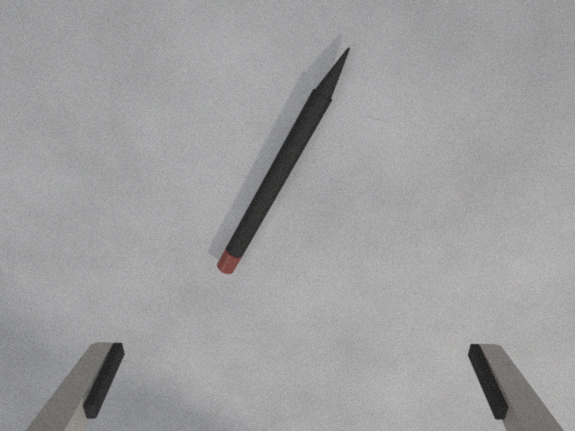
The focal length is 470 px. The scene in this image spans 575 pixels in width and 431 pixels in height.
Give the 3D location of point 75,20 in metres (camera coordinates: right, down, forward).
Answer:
(-0.100, -0.092, 0.225)

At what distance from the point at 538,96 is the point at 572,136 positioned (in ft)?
0.102

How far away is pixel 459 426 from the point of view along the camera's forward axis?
0.348 meters

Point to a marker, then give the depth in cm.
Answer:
[281,167], 24.4 cm

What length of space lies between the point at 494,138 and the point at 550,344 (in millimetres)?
157

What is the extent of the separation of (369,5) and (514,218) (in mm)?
144

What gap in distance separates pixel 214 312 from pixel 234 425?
0.353 ft

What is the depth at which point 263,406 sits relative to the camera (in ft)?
1.127

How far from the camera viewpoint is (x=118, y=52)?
0.231 m

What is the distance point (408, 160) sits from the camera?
251 mm

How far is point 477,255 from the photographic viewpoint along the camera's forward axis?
27.7cm

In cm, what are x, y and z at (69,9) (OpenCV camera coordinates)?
(-10.2, -9.7, 22.2)

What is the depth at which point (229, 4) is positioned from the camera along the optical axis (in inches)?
8.60

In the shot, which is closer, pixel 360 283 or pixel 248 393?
pixel 360 283

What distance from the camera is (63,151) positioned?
0.840 feet

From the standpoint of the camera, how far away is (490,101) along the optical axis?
9.24 inches

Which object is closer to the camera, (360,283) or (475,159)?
(475,159)
